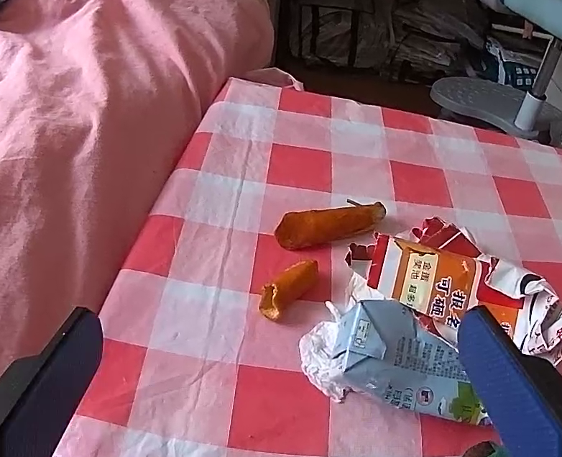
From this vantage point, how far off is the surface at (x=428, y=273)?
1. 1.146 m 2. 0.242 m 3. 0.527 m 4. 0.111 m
2.

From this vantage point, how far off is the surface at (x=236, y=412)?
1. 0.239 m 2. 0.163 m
1.

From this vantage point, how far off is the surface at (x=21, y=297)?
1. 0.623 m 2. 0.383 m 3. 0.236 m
3.

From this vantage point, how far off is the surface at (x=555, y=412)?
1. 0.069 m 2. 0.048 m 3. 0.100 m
1.

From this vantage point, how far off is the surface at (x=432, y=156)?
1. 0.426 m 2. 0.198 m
1.

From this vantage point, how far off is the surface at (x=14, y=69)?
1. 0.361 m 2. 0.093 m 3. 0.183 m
1.

